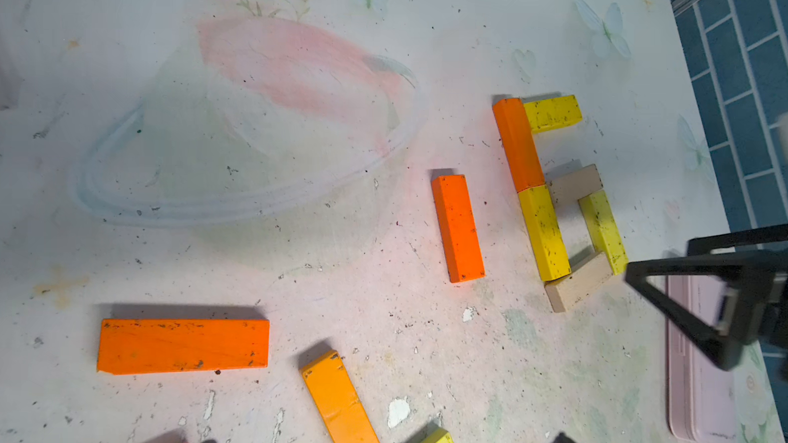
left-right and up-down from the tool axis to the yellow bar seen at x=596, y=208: 23.7 cm right; 4.2 cm down.
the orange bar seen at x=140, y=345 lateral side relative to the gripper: Left.
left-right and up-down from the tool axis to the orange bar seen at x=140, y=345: 13.9 cm left; 4.3 cm down.
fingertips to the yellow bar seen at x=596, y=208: 37.8 cm.
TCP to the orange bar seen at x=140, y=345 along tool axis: 8.6 cm.
